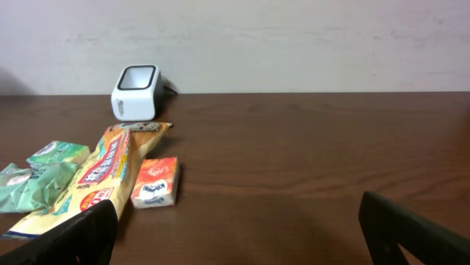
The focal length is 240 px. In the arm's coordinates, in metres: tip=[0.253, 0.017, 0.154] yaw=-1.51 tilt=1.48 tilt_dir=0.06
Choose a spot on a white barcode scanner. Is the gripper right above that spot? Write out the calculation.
White barcode scanner: pixel (136, 96)
Going straight down, the gripper lands: below the picture
Offset right in the picture ≈ -0.200 m
Offset up in the picture ≈ 0.385 m
Picture right, in the arm's axes = (cos(yaw), sin(yaw)) = (cos(-1.51), sin(-1.51)) = (0.061, -0.998)
Picture up, in the arm's axes = (-sin(yaw), cos(yaw)) = (0.998, 0.061)
Move = offset right * picture right + offset up * picture up = -0.200 * (0.061, -0.998) + 0.385 * (0.998, 0.061) = (0.372, 0.223) m
New position = tip + move = (0.253, 0.017) + (0.372, 0.223) = (0.625, 0.240) m
Length of the move = sqrt(0.372^2 + 0.223^2) = 0.434 m
Lined up (within 0.02 m)? 0.434 >= 0.02, so no
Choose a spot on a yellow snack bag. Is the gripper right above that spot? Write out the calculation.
Yellow snack bag: pixel (103, 179)
Going straight down, the gripper lands: below the picture
Offset right in the picture ≈ -0.167 m
Offset up in the picture ≈ 0.162 m
Picture right, in the arm's axes = (cos(yaw), sin(yaw)) = (cos(-1.51), sin(-1.51)) = (0.061, -0.998)
Picture up, in the arm's axes = (-sin(yaw), cos(yaw)) = (0.998, 0.061)
Move = offset right * picture right + offset up * picture up = -0.167 * (0.061, -0.998) + 0.162 * (0.998, 0.061) = (0.151, 0.177) m
New position = tip + move = (0.253, 0.017) + (0.151, 0.177) = (0.404, 0.194) m
Length of the move = sqrt(0.151^2 + 0.177^2) = 0.233 m
Lined up (within 0.02 m)? 0.233 >= 0.02, so no
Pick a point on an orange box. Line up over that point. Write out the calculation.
Orange box: pixel (154, 192)
Going straight down, the gripper lands: below the picture
Offset right in the picture ≈ -0.102 m
Offset up in the picture ≈ 0.151 m
Picture right, in the arm's axes = (cos(yaw), sin(yaw)) = (cos(-1.51), sin(-1.51)) = (0.061, -0.998)
Picture up, in the arm's axes = (-sin(yaw), cos(yaw)) = (0.998, 0.061)
Move = offset right * picture right + offset up * picture up = -0.102 * (0.061, -0.998) + 0.151 * (0.998, 0.061) = (0.144, 0.111) m
New position = tip + move = (0.253, 0.017) + (0.144, 0.111) = (0.397, 0.128) m
Length of the move = sqrt(0.144^2 + 0.111^2) = 0.182 m
Lined up to begin with (within 0.02 m)? 0.182 >= 0.02, so no
